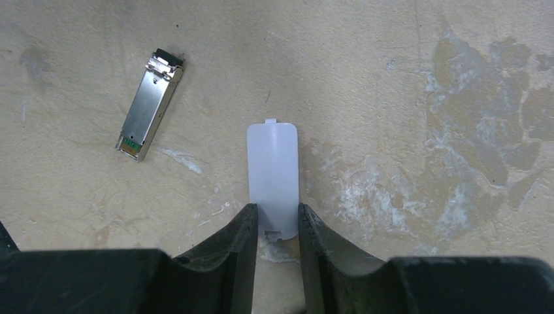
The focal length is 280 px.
* **fingertip-to-silvery metal module at (164,65) distance:** 0.091 metres.
* **the battery lid at (272,137) left-right offset from the gripper axis:** Left: 0.003 metres.
* **TCP to the battery lid at (272,137) along tool axis:** 0.026 metres.
